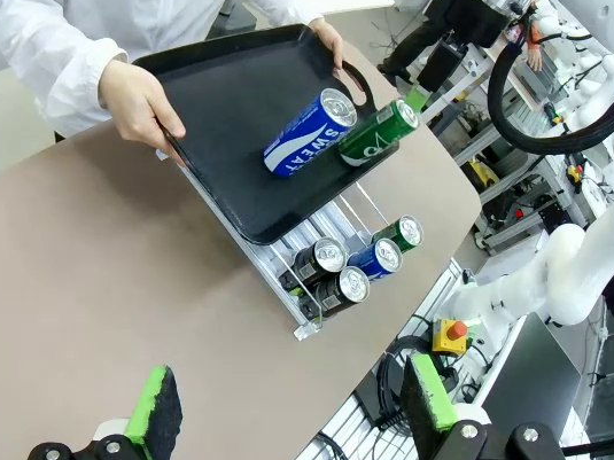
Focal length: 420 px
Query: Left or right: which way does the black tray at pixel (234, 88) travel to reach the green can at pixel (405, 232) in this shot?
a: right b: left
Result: a
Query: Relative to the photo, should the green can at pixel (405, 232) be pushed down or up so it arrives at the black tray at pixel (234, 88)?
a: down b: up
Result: b
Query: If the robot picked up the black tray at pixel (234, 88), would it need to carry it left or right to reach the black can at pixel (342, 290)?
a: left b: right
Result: b
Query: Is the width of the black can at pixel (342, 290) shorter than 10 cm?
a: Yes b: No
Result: a
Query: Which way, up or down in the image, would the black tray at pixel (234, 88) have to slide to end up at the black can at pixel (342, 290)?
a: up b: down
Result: b
